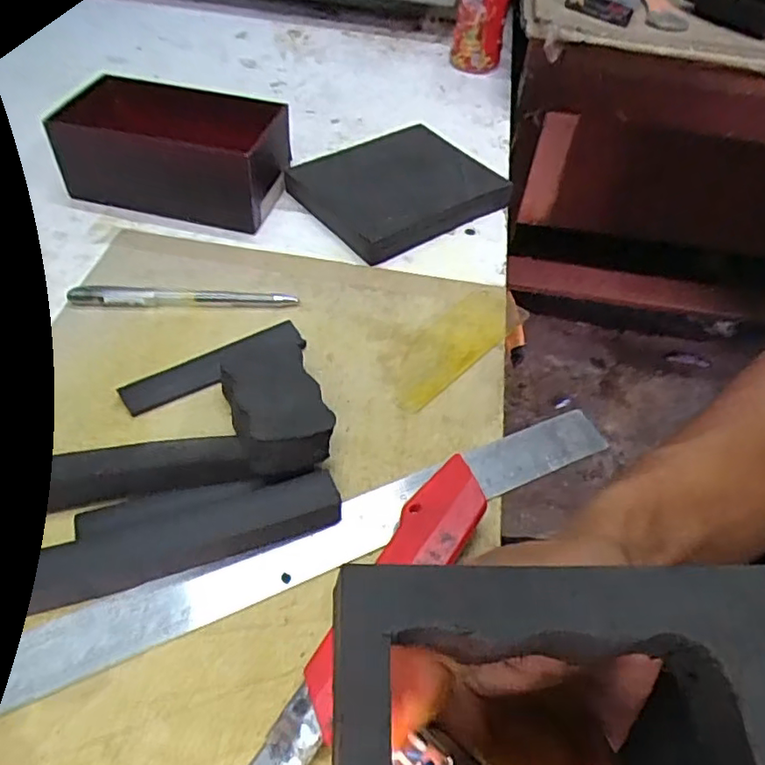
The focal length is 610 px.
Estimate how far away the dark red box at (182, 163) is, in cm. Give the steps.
Edges: (43, 122), (288, 167)
Physical size across the line of sight ≈ 19.6 cm
Size in the image = √((288 - 43)² + (167 - 122)²) = 249 px
Depth = focal length × physical size / size in the image = 610 × 19.6 / 249 = 48.0 cm
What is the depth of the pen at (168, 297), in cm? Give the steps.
Edges: (66, 296), (293, 296)
Physical size across the line of sight ≈ 14.9 cm
Size in the image = 293 - 66 = 227 px
Depth = focal length × physical size / size in the image = 610 × 14.9 / 227 = 40.0 cm
